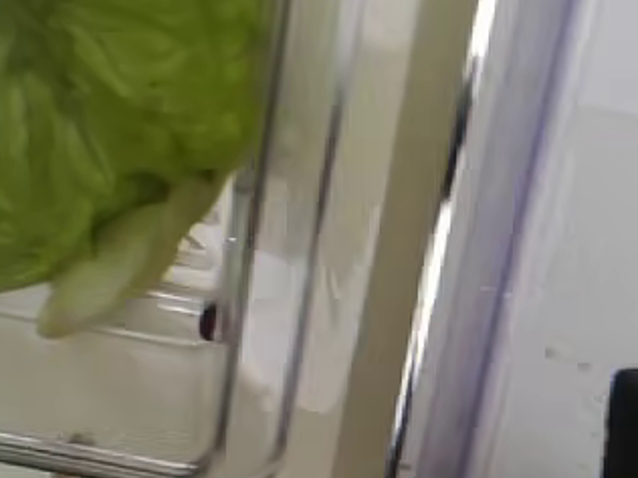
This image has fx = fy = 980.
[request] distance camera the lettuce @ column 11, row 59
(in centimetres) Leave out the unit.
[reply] 19.0
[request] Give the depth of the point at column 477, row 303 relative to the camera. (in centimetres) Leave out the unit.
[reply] 23.3
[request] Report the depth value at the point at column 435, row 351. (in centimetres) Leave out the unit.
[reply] 23.6
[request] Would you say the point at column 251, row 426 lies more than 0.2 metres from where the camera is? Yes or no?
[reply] yes
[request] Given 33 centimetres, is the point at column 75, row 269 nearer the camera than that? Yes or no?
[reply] yes
